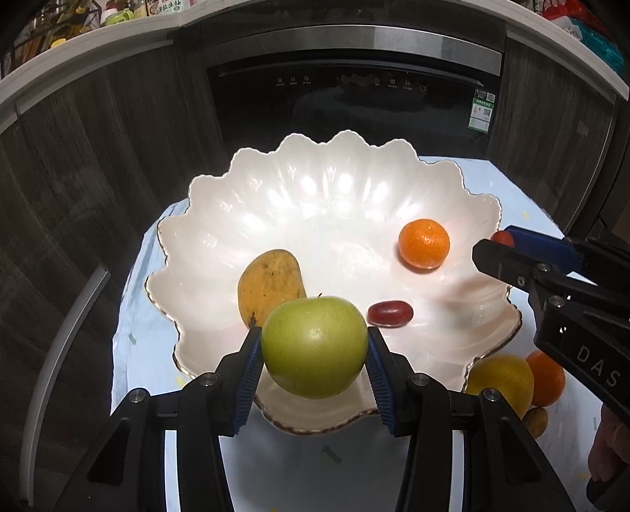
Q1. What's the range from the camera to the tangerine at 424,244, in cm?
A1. Roughly 18.6 cm.

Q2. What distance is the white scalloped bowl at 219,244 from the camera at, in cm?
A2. Roughly 21.1 cm.

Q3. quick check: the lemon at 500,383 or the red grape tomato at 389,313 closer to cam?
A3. The lemon.

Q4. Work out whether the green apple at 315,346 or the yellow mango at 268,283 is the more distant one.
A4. The yellow mango.

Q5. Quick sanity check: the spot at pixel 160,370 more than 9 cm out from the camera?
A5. Yep.

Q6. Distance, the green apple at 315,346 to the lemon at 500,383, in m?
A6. Roughly 0.113 m.

